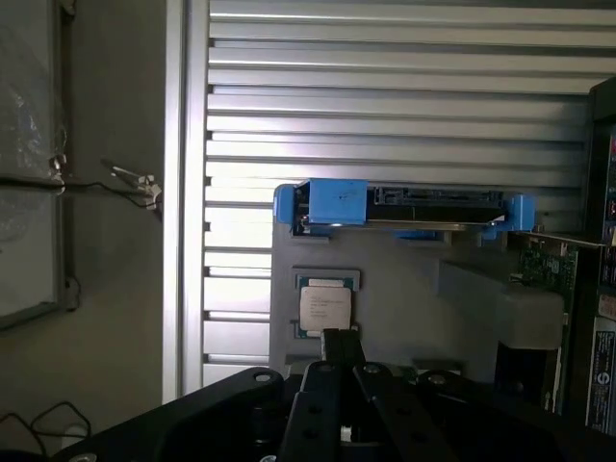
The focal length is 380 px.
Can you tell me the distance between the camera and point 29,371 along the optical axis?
1.194 metres

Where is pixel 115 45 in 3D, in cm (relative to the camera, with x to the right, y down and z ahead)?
(-56.9, -56.3, 111.1)

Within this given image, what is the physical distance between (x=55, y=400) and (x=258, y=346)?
122.8 cm

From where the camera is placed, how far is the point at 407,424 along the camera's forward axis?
0.080 meters

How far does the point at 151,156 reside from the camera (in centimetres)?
111.7

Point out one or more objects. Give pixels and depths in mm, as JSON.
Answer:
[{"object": "cpu", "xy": [325, 308], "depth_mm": 314}]

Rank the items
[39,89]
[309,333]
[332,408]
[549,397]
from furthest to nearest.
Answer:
[39,89] → [309,333] → [549,397] → [332,408]

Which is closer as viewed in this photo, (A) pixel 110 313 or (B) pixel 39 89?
(B) pixel 39 89

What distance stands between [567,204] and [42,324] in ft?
4.580

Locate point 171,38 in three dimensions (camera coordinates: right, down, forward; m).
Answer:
(-0.117, -0.170, 0.324)

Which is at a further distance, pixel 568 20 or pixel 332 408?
pixel 568 20

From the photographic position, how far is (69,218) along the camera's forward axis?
1.154 metres

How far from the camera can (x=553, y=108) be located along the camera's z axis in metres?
0.322

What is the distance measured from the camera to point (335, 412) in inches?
3.35

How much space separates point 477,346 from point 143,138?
42.63 inches

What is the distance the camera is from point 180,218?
0.336 m

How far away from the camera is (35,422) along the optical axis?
1.207m

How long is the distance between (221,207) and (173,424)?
0.264 m
